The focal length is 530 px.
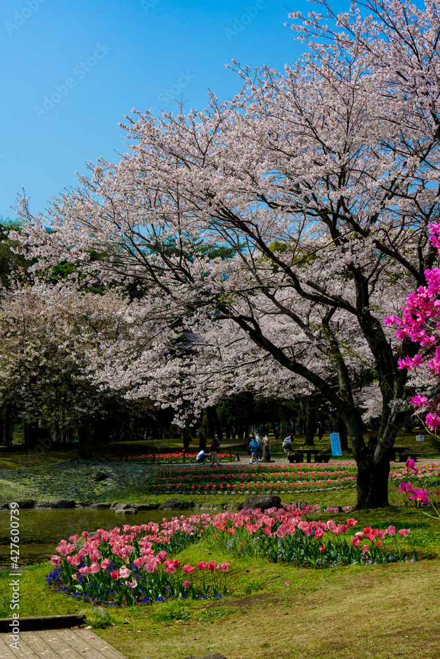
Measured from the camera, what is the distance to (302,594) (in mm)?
5574

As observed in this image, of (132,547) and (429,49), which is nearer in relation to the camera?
(132,547)

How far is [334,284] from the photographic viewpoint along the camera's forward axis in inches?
537

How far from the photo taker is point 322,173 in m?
9.38

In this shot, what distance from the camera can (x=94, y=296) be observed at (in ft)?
95.0

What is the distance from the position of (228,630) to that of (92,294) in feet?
85.5

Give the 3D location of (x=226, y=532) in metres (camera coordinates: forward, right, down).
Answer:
(8.20, 0.10, 3.12)

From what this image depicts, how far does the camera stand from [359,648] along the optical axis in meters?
3.93

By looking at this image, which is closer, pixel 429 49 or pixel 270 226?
pixel 429 49

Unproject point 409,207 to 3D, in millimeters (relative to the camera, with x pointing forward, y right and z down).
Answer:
(10289, 3645, -2343)

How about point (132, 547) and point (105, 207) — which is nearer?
point (132, 547)

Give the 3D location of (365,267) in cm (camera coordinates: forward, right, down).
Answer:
(1160, 315, -134)

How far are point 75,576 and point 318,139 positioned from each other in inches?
315

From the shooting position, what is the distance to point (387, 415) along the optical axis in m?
10.6

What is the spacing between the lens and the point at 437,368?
4602 millimetres

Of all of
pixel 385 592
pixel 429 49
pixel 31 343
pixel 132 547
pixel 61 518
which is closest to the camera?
pixel 385 592

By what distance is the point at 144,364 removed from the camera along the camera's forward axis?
12.1 m

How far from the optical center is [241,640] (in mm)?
4488

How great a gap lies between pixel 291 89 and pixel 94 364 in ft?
26.6

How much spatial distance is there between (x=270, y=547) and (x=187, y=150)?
7377 mm

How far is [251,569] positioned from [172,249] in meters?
18.8

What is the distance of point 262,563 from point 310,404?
2652cm

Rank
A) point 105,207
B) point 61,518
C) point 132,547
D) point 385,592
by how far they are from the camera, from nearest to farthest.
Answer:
point 385,592 < point 132,547 < point 105,207 < point 61,518
